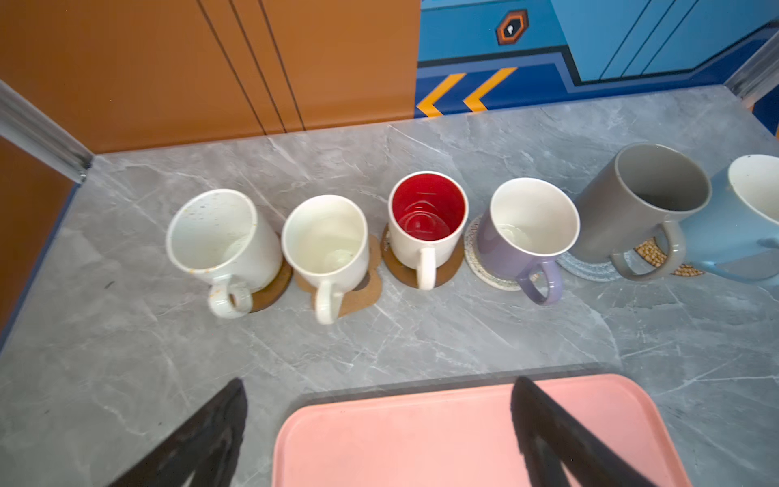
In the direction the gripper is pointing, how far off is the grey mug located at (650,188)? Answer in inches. The grey mug located at (650,188) lies ahead of the gripper tips, along the gripper axis, by 8.8 inches.
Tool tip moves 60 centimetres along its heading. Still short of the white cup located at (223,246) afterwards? no
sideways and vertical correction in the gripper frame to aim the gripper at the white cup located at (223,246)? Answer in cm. To line the gripper up with the white cup located at (223,246) in its own frame, it should move 19.6 centimetres to the left and 7.7 centimetres down.
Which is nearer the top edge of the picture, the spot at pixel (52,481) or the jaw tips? The jaw tips are nearer the top of the picture than the spot at pixel (52,481).
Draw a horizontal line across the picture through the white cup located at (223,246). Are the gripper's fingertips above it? No.
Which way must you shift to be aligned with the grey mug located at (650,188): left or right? The lateral correction needed for the grey mug located at (650,188) is to the right.
